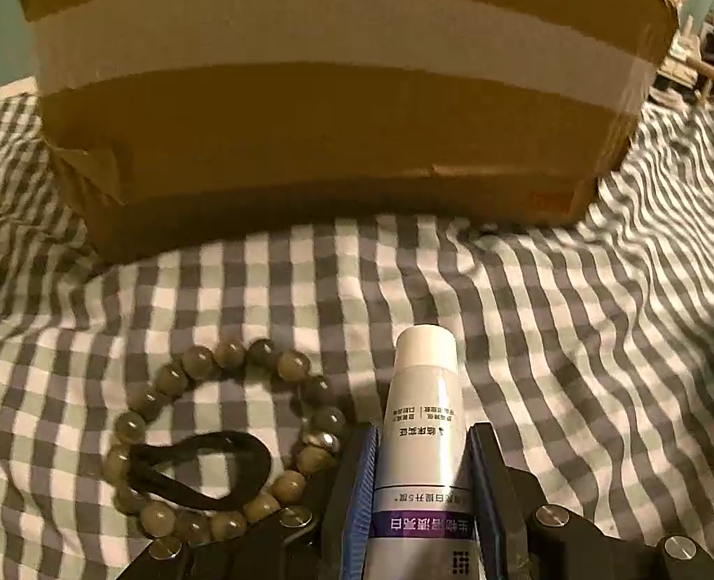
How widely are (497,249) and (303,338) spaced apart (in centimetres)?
10.3

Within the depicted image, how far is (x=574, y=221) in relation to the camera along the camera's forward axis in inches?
8.82

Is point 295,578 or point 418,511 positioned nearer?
point 295,578

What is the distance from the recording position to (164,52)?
12.3 cm

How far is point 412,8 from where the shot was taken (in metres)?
0.13

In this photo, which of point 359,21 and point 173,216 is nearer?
point 359,21

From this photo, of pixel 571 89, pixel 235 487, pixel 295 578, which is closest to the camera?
pixel 295 578

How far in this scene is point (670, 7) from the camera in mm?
125

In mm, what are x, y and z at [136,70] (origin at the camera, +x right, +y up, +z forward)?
(-80, 78, 124)

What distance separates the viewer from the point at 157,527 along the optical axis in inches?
4.32

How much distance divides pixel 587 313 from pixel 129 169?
0.21 metres

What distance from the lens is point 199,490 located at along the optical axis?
4.94 inches

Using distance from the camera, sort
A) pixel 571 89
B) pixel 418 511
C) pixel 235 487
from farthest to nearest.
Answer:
1. pixel 571 89
2. pixel 235 487
3. pixel 418 511

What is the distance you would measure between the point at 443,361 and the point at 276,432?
0.208 ft

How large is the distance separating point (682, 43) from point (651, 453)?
2.42 metres

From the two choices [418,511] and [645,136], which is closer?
[418,511]

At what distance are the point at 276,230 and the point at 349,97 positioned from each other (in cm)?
6.8

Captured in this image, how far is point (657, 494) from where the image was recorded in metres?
0.12

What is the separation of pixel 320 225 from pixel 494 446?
130 mm

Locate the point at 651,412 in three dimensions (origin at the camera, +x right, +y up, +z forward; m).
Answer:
(0.120, -0.049, 0.142)

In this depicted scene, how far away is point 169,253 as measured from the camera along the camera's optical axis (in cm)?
18.1

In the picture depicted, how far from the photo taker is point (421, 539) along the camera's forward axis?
79 mm

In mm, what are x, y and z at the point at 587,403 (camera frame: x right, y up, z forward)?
(90, -44, 147)
